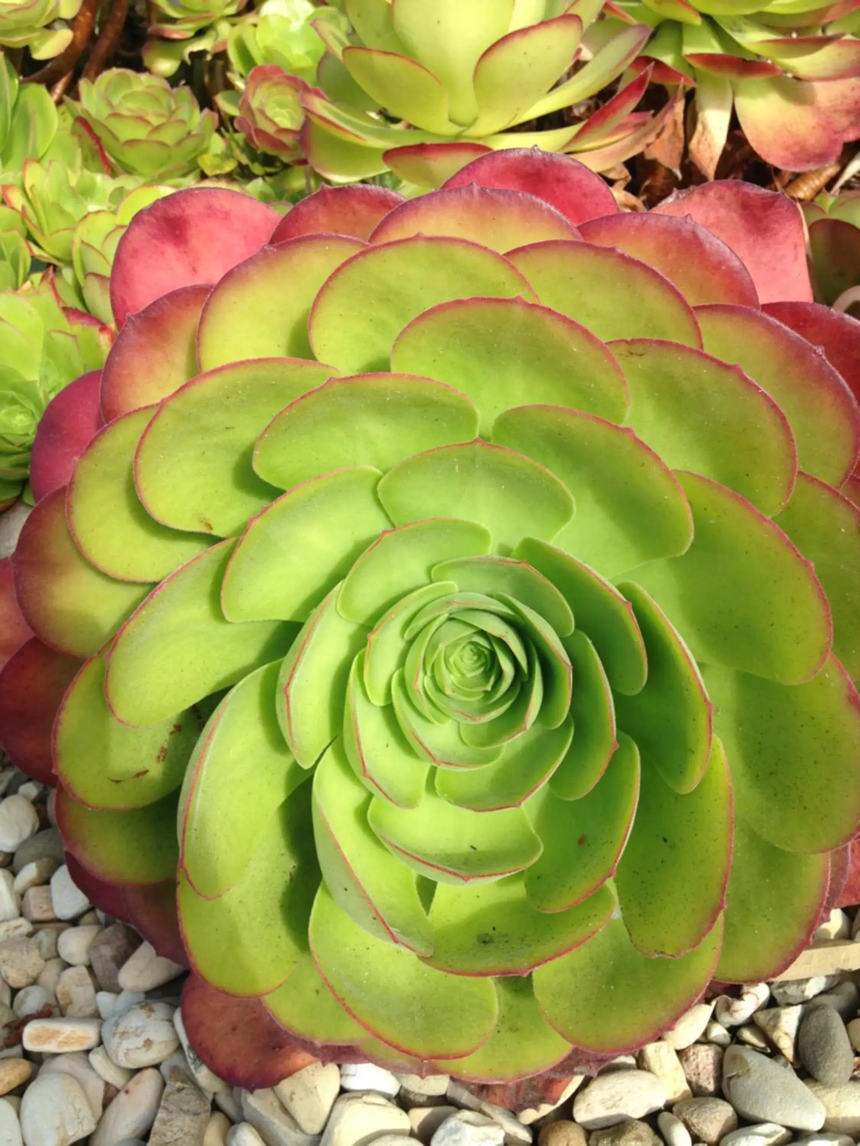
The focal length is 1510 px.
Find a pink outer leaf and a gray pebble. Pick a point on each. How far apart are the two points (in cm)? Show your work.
Pink outer leaf: pixel (476, 218), depth ≈ 48.8 cm
Gray pebble: pixel (768, 1091), depth ≈ 55.3 cm
Gap in the image plane ≈ 32.3 cm
Depth gap = 55.3 - 48.8 = 6.5 cm
Distance = √(gap in the image plane² + depth gap²) = √(32.3² + 6.5²) = 32.9 cm
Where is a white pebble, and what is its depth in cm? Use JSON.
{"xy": [618, 1098], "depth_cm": 55.9}
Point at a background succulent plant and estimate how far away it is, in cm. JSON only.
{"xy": [146, 123], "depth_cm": 85.9}
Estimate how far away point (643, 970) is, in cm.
47.9
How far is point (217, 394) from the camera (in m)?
0.468
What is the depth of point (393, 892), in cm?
48.6
